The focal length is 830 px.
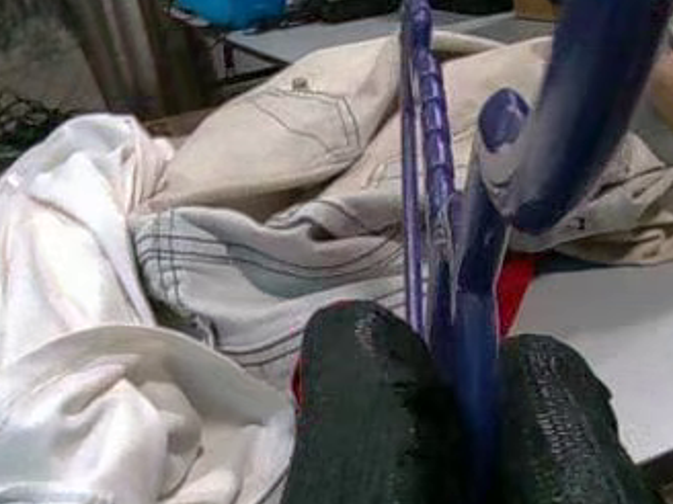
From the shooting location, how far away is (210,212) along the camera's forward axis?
360mm

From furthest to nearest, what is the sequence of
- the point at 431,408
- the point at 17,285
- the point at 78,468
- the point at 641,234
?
1. the point at 641,234
2. the point at 17,285
3. the point at 78,468
4. the point at 431,408

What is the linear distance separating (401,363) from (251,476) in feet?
0.871

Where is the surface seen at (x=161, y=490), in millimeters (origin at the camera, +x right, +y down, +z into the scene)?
(-62, 84, 293)

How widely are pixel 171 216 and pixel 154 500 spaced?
0.445 ft

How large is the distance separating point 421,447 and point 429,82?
104mm

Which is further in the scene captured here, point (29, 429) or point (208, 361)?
point (208, 361)

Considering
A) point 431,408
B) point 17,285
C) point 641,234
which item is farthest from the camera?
point 641,234

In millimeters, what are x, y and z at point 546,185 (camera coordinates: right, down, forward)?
(14, -5, 56)

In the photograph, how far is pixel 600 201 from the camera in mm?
426

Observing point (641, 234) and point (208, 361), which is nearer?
point (208, 361)

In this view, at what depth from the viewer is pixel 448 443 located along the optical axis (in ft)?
0.236

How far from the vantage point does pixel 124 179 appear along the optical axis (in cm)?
42.3

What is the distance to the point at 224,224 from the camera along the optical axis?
0.356 m

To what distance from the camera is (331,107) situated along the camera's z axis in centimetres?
50.9

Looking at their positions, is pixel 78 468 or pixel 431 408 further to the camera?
pixel 78 468

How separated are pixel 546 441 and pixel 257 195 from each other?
380mm

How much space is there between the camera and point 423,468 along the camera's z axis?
0.216 feet

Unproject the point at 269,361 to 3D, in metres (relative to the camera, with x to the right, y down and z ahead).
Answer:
(-0.028, 0.046, 0.347)

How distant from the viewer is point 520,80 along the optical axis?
0.473 metres

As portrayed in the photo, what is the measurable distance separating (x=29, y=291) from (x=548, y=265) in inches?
11.08

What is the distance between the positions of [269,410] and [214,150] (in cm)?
20.8

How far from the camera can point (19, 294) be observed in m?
0.317
